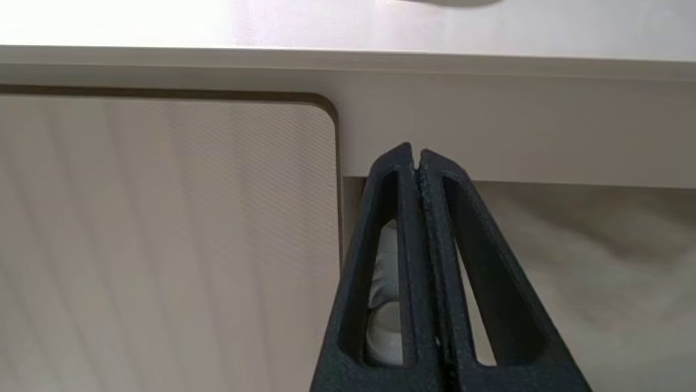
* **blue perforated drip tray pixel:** not in view
* **range to the spot at pixel 71,317:** 0.594 meters
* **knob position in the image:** not in view
* **cabinet door position in the image:** 48,299
* **distance between the spot at pixel 267,39 and the spot at pixel 131,155:** 0.132 meters
